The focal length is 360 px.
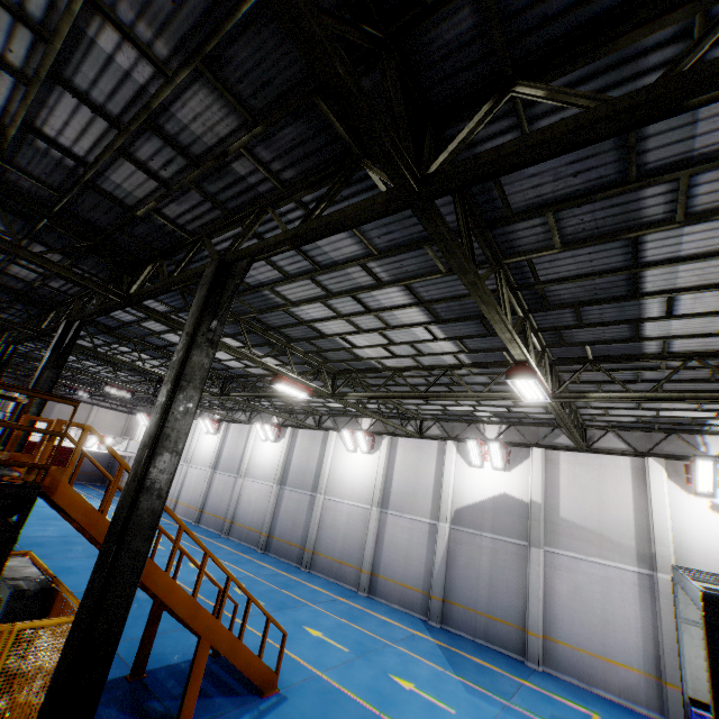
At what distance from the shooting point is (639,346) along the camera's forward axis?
8.26 metres

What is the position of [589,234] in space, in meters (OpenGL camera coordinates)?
(3.45, 1.88, -5.39)

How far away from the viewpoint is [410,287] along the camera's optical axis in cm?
761

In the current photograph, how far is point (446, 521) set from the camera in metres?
16.8

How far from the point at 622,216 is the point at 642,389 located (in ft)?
25.6

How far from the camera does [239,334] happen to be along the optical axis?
40.2 feet

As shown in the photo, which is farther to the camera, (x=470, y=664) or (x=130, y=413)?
(x=130, y=413)

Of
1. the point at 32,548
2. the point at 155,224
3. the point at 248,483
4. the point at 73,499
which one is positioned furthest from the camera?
the point at 248,483

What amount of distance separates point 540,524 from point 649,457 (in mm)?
4768

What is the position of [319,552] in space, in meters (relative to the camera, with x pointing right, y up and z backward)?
(-2.27, -10.98, -20.48)

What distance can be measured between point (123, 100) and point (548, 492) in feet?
57.9

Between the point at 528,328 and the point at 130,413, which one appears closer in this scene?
the point at 528,328

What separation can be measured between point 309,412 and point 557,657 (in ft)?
54.3

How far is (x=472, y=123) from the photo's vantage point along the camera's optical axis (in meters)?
3.68

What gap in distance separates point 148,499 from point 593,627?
15799 mm

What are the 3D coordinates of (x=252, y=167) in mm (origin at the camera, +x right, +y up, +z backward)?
(-1604, 2864, -5375)

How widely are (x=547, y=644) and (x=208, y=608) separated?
12542 millimetres

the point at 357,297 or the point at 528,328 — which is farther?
the point at 357,297

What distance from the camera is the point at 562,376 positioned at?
1078 cm

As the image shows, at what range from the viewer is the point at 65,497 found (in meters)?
5.84

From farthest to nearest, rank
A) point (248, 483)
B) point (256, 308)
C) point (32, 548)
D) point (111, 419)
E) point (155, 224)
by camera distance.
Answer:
point (111, 419), point (248, 483), point (32, 548), point (256, 308), point (155, 224)

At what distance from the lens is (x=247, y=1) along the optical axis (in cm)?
339

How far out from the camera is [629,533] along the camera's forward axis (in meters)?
13.2
